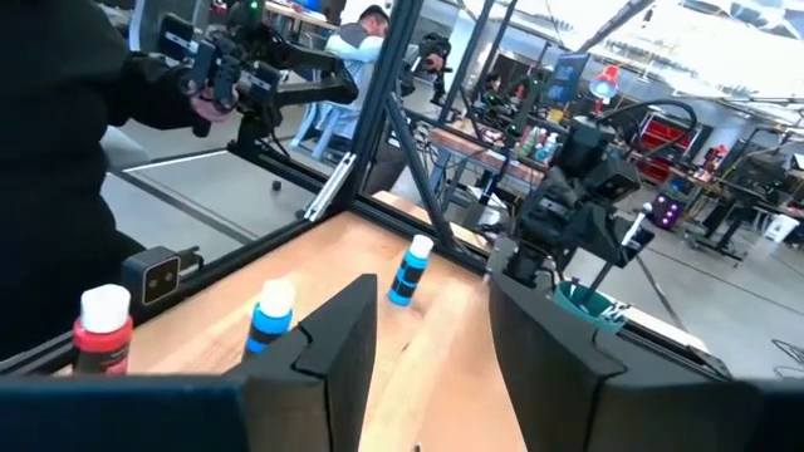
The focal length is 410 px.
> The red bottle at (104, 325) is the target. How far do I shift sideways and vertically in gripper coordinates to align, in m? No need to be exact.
To center the red bottle at (104, 325) on the tool axis, the gripper moves 0.21 metres to the left and 0.11 metres down.
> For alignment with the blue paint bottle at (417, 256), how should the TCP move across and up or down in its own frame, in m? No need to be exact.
The gripper should go 0.01 metres to the right and 0.18 metres down.
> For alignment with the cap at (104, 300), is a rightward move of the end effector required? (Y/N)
N
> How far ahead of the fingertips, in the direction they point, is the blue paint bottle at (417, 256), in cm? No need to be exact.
40 centimetres forward.
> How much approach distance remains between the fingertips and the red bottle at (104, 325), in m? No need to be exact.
The red bottle at (104, 325) is 0.14 metres ahead.
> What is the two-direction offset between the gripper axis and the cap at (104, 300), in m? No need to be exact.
To center the cap at (104, 300) on the tool axis, the gripper moves 0.21 metres to the left and 0.09 metres down.
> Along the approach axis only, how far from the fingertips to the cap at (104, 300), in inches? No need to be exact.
6 inches from the fingertips.
